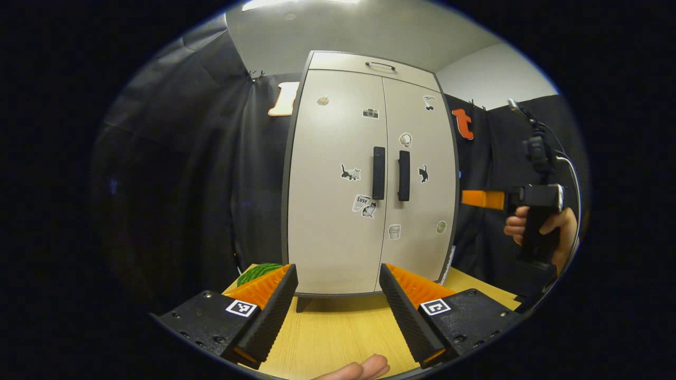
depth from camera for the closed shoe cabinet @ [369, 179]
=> Roughly 424 millimetres
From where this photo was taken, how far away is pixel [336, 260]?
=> Roughly 426 millimetres
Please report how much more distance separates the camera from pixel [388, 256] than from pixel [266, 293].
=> Roughly 350 millimetres
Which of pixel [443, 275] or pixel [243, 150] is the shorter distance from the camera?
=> Pixel [443, 275]
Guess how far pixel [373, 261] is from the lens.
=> Roughly 436 millimetres
